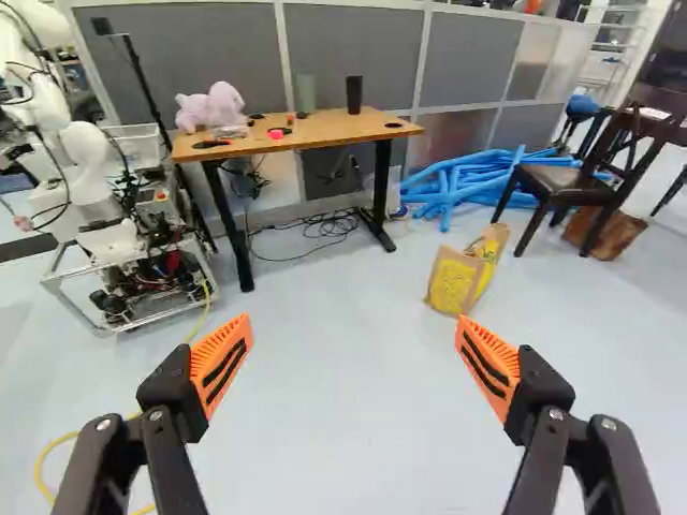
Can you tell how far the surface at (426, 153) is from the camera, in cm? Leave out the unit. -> 207.8
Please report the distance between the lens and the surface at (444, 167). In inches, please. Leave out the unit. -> 84.1
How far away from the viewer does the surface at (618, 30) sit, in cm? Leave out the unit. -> 519.3
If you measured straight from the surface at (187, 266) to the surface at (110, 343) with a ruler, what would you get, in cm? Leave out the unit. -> 49.6
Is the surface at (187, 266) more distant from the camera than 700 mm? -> yes
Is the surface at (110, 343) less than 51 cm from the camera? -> no
